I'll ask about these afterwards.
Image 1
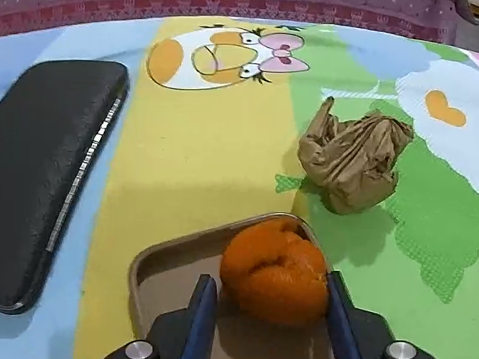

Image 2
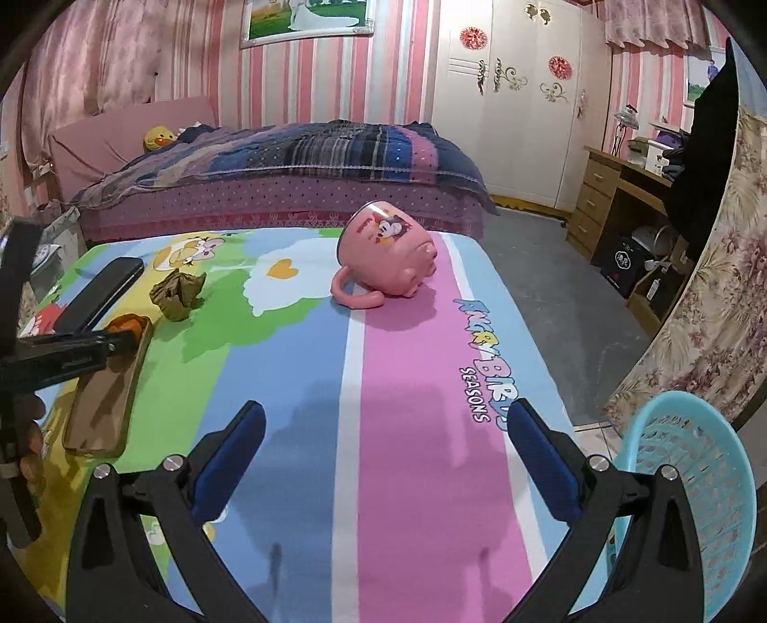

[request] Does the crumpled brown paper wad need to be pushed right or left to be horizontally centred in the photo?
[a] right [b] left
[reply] a
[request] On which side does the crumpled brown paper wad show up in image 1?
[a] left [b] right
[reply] b
